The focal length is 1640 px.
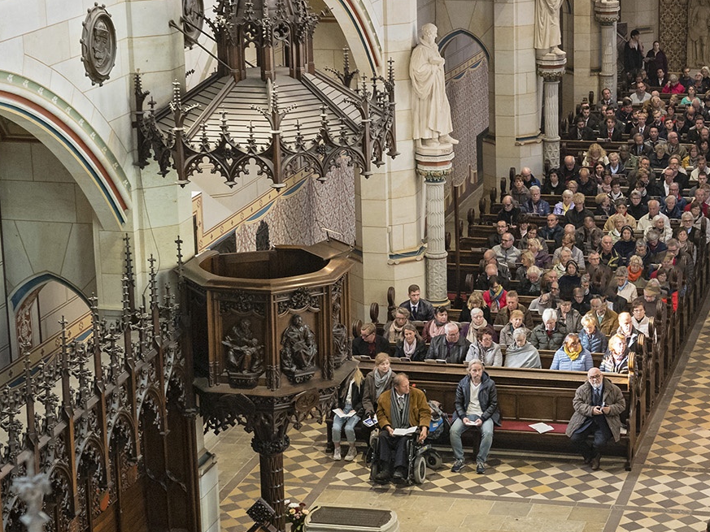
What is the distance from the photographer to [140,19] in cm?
1160

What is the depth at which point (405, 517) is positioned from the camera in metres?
14.0

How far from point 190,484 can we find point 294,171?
2.45 metres

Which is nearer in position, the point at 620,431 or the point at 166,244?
the point at 166,244

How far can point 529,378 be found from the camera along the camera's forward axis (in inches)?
597

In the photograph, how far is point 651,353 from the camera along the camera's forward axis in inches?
629

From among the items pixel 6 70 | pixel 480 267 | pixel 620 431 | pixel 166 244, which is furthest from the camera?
pixel 480 267

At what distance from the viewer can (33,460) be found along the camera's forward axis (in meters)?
9.52

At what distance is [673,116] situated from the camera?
84.9ft

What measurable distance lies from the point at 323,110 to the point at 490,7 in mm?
12132

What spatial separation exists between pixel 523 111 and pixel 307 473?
974cm

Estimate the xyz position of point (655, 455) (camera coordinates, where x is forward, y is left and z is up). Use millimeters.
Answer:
(15248, -2810, -1780)

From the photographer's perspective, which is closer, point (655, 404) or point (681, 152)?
point (655, 404)

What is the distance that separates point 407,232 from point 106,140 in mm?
7389

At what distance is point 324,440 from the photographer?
52.1ft

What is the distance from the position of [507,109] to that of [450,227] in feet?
6.44

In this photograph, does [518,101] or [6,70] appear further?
[518,101]

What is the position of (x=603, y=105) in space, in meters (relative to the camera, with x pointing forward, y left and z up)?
(26.02, -3.96, 2.56)

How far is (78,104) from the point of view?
11.0 m

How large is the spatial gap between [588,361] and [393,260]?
3438mm

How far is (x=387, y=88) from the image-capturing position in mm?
12100

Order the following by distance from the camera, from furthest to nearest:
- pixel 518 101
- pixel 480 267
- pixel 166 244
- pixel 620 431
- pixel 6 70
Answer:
1. pixel 518 101
2. pixel 480 267
3. pixel 620 431
4. pixel 166 244
5. pixel 6 70

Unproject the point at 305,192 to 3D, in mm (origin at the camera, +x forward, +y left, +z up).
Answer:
(19663, 583, 868)
